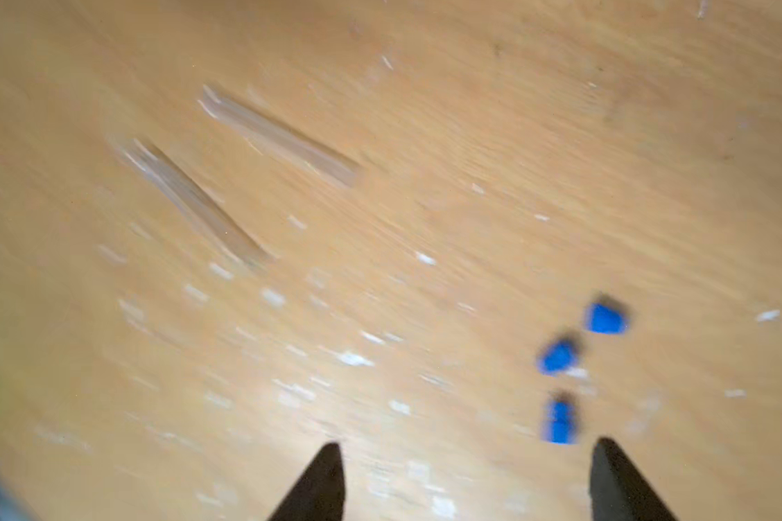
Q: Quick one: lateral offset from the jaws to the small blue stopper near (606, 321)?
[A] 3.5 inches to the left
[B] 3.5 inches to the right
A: [B] 3.5 inches to the right
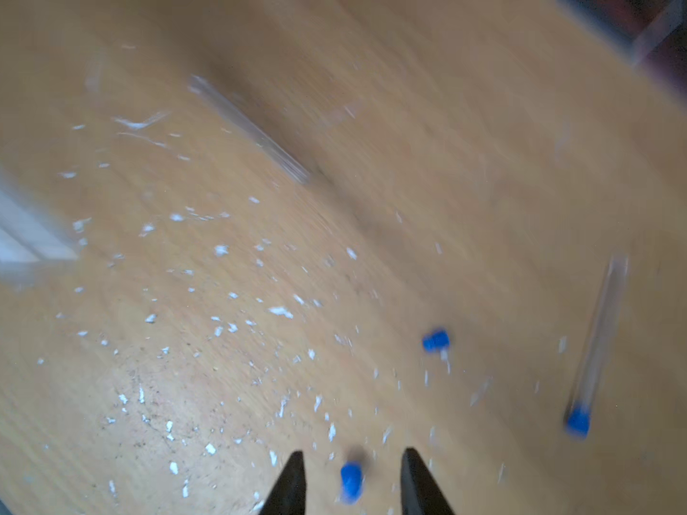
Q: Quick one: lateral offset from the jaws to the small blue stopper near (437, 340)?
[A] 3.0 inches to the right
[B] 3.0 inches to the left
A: [A] 3.0 inches to the right
